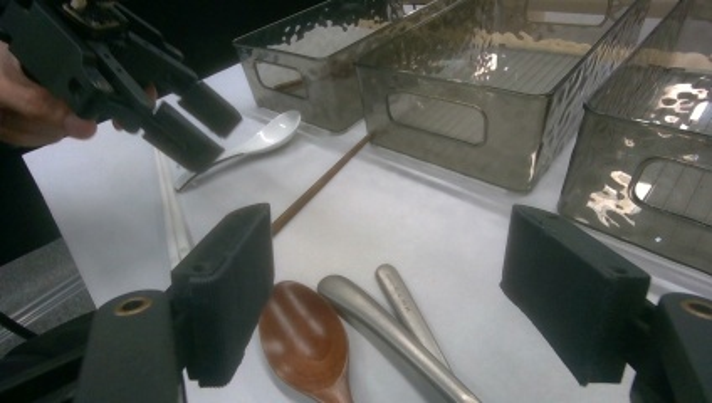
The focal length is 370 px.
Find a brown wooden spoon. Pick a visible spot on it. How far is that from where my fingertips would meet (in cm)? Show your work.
Where the fingertips would meet: pixel (384, 222), depth ~ 11.2 cm
Brown wooden spoon: pixel (306, 341), depth ~ 18.0 cm
Forward = object depth - fingertip depth = 18.0 - 11.2 = 6.8 cm
Right of the fingertips ~ -3.3 cm
Down from the fingertips ~ 6.3 cm
Distance = sqrt(forward**2 + right**2 + down**2) = sqrt(6.8**2 + (-3.3)**2 + 6.3**2) = 9.8 cm
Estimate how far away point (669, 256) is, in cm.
19.7
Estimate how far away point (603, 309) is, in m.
0.069
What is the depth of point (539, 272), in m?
0.086
